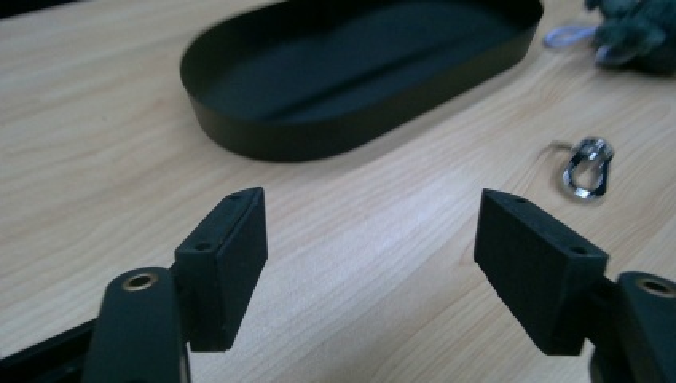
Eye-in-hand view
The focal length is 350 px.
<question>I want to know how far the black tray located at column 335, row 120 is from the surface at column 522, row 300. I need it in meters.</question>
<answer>0.137 m</answer>
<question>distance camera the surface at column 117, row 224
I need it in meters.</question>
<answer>0.185 m</answer>
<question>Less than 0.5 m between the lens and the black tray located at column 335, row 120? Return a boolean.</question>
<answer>True</answer>
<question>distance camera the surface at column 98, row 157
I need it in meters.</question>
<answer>0.217 m</answer>
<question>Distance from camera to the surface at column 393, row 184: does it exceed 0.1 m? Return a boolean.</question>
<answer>True</answer>
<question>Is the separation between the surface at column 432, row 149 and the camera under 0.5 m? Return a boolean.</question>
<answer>True</answer>
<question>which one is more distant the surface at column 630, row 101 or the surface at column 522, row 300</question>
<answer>The surface at column 630, row 101</answer>
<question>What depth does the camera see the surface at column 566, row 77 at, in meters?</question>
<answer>0.259 m</answer>
